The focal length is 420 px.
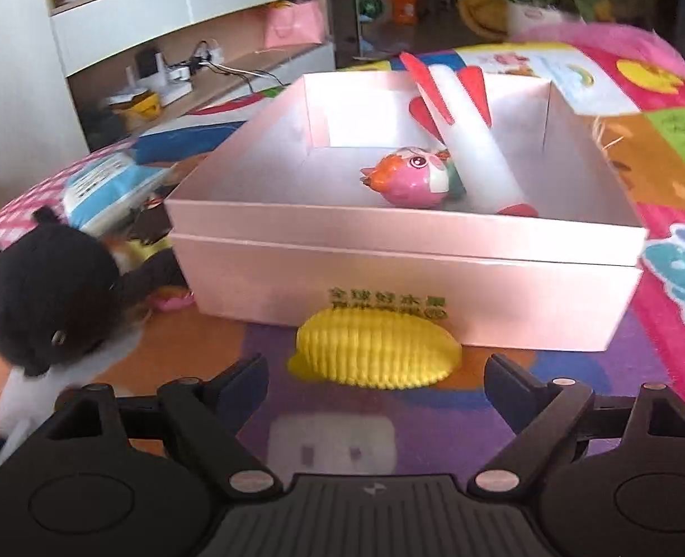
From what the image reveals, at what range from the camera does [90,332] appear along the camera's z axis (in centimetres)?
17.8

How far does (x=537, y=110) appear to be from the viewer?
0.865ft

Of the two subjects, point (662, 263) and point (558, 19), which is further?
point (558, 19)

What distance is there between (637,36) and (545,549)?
2.836 feet

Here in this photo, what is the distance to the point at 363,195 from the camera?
268mm

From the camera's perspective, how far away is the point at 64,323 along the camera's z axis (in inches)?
6.46

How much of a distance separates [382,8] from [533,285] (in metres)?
3.02

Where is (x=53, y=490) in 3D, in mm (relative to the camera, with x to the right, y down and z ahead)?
(-46, 34, 48)

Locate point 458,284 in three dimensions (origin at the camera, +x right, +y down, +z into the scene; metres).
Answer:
(0.044, 0.002, 0.154)

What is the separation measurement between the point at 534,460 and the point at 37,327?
0.651ft

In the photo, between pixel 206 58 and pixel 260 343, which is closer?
pixel 260 343

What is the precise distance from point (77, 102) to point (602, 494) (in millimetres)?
1563

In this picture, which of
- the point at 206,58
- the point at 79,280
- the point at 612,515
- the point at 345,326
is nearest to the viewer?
the point at 612,515

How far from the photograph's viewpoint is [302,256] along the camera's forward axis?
0.16m

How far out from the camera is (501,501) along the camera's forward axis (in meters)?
0.05

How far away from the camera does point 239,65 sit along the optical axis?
68.58 inches

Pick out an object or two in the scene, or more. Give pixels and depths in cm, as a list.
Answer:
- patterned mat [615,370]: 15.3 cm
- pink bird-like toy [414,179]: 22.5 cm
- pink box [402,269]: 15.6 cm
- corn-shaped toy [377,353]: 13.5 cm

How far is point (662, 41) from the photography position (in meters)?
0.52
